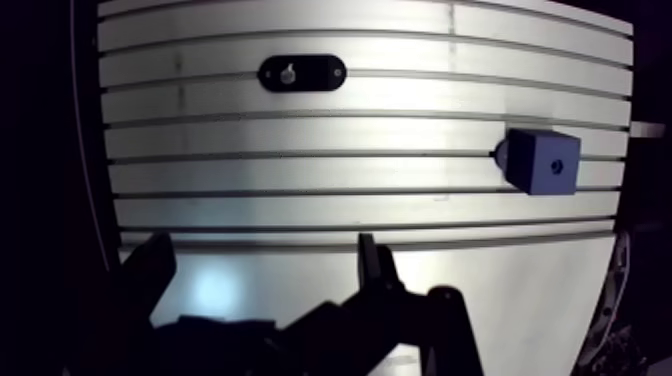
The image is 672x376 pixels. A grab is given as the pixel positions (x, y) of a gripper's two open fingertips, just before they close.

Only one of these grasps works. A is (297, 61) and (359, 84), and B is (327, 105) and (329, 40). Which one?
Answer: B

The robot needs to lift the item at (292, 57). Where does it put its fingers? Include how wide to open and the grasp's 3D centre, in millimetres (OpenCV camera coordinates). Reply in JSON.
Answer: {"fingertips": [[301, 45], [301, 98]], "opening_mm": 66, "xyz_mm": [-36, -152, 443]}

